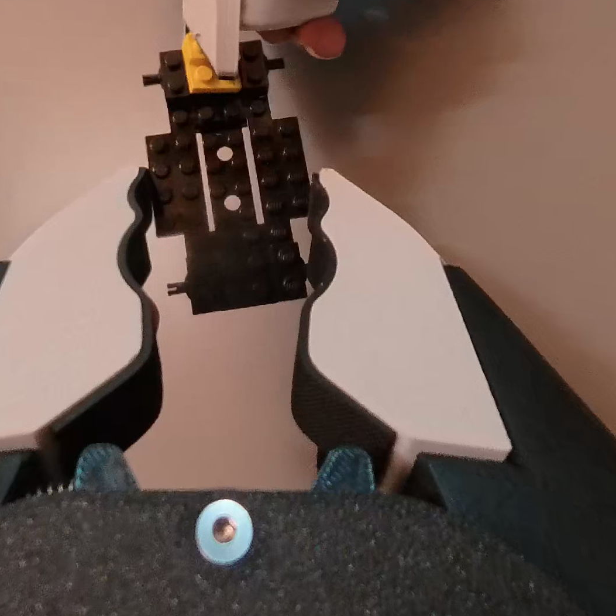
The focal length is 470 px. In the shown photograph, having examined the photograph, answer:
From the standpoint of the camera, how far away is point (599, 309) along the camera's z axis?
0.653 ft

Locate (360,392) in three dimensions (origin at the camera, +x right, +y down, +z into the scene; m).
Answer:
(0.007, 0.011, 0.074)

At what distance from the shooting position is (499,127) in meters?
0.203

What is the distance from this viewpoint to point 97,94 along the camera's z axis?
0.226 meters

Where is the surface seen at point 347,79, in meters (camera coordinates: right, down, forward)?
(0.019, -0.109, 0.210)

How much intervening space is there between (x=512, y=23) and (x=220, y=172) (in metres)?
0.160

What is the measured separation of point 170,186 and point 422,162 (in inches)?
4.74

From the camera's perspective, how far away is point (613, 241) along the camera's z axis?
7.82 inches

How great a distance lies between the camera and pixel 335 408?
74 millimetres

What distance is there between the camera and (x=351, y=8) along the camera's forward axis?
0.692 ft

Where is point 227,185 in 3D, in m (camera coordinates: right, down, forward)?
(-0.024, -0.038, 0.136)

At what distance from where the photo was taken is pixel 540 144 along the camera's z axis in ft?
0.661

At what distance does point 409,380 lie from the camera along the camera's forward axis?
0.077m

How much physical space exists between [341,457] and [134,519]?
26 millimetres

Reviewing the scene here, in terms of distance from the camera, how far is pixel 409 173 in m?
0.207
